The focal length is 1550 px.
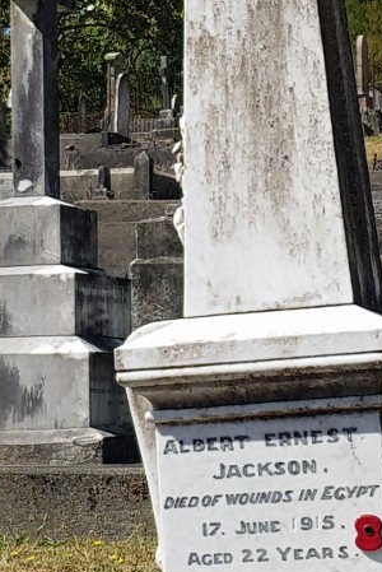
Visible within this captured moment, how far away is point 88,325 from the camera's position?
8497 mm

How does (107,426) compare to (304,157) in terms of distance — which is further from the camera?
(107,426)

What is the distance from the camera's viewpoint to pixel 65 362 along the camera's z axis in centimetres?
819

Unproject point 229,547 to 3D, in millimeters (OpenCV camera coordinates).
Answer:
(85, 565, 3394)

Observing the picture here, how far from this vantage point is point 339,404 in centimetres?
331

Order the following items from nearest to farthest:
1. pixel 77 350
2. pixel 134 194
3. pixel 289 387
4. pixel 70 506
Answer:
pixel 289 387 < pixel 70 506 < pixel 77 350 < pixel 134 194

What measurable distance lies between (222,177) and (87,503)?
3.52 metres

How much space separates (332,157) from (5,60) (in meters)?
50.6

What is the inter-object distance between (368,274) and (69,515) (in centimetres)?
359

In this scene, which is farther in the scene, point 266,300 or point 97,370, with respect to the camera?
point 97,370

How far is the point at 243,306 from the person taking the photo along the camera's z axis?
11.7 feet

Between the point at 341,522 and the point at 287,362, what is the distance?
1.18 ft

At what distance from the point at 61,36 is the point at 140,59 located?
15.5 meters

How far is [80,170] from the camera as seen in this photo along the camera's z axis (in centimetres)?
3211

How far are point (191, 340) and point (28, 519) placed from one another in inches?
149

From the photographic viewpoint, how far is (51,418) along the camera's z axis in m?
8.23

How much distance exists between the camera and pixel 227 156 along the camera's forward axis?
11.8ft

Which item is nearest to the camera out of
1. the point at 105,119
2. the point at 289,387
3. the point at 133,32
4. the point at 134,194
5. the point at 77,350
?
the point at 289,387

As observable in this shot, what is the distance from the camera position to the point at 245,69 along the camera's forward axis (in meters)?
3.61

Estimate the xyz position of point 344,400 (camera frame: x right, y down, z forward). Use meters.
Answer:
(0.33, 0.24, 3.31)

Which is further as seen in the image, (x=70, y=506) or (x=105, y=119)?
(x=105, y=119)

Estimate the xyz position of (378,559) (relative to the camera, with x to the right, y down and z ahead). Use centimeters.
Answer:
(39, 57, 328)

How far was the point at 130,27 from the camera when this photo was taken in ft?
173
